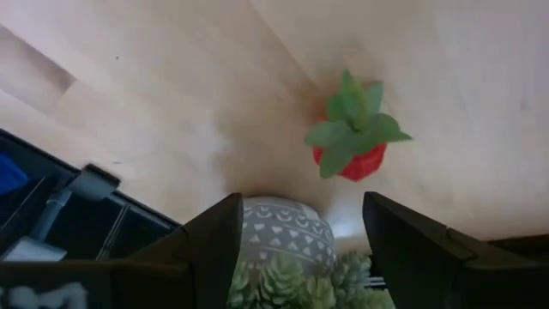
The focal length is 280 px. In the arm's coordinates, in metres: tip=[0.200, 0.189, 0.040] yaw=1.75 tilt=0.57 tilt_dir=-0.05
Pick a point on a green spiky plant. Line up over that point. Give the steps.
Green spiky plant: at (358, 128)
Where the gripper would land: (310, 121)
Offset right in the image ≈ 0.018 m
Offset up in the image ≈ 0.018 m (measured parallel to the ground, though from here the point appears below the landing spot)
Image right, in the arm's axes = (cos(yaw), sin(yaw)) = (cos(1.75), sin(1.75)) = (-0.178, 0.984)
Image up, in the arm's axes = (-sin(yaw), cos(yaw)) = (-0.984, -0.178)
Move = offset right × image right + offset up × image up = 0.018 × (-0.178, 0.984) + 0.018 × (-0.984, -0.178) = (-0.021, 0.015) m
Goal = tip + move = (0.200, 0.189) + (-0.021, 0.015) = (0.179, 0.204) m
Distance to move = √((-0.021)² + 0.015²) = 0.026 m
Lined up before moving (within 0.02 m)? 0.026 ≥ 0.02, so no
